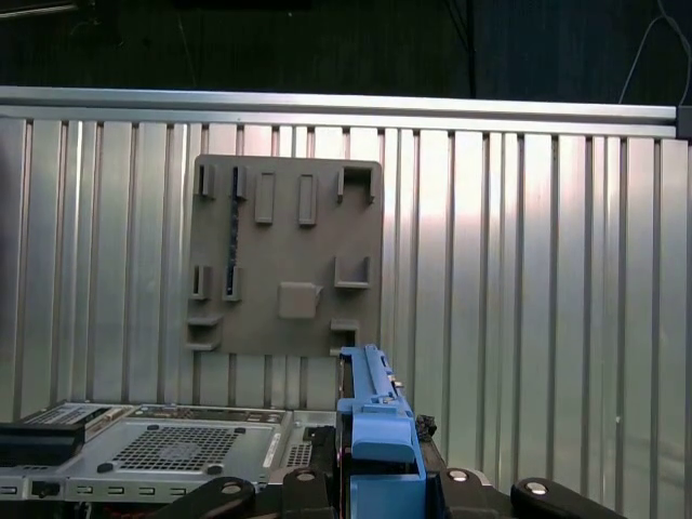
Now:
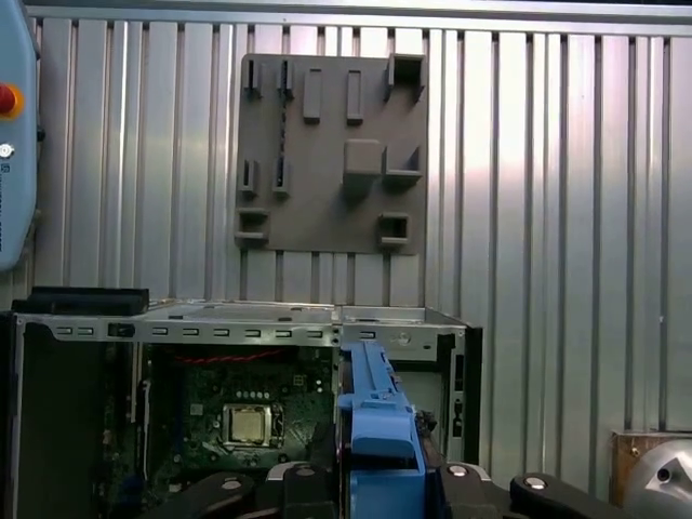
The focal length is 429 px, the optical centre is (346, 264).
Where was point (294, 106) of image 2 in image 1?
[246, 209]
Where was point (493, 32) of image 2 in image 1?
[449, 131]
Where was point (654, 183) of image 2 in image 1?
[611, 283]
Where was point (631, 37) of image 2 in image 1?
[588, 137]
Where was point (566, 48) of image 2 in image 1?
[522, 147]
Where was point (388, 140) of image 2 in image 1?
[340, 244]
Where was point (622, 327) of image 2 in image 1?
[577, 429]
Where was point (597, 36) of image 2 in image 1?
[554, 135]
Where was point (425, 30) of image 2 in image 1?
[380, 129]
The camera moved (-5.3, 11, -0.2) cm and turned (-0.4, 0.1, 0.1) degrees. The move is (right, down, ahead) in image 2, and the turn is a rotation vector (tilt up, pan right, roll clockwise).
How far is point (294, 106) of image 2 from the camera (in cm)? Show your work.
Match in image 1: (246, 209)
Lens distortion: small
With the camera's turn undone = (246, 209) rotated by (0.4, -0.1, -0.1) degrees = (245, 206)
Shift in y = 206 - 106 = 100 px
Pixels from centre = 206 - 264 = -58 px
Depth = (focal length · move down - pixels from centre · move ahead) / shift = (429 · 11 - (-58) · (-0.2)) / 100 = (4719 - 11.6) / 100 = 4707.4 / 100 = 47.1 cm
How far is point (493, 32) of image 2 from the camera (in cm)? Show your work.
Match in image 1: (449, 131)
Lens distortion: small
With the camera's turn undone = (449, 131) rotated by (0.4, -0.1, -0.1) degrees = (448, 128)
Shift in y = 128 - 32 = 96 px
Pixels from centre = 128 - 264 = -136 px
Depth = (focal length · move down - pixels from centre · move ahead) / shift = (429 · 11 - (-136) · (-0.2)) / 96 = (4719 - 27.2) / 96 = 4691.8 / 96 = 48.9 cm
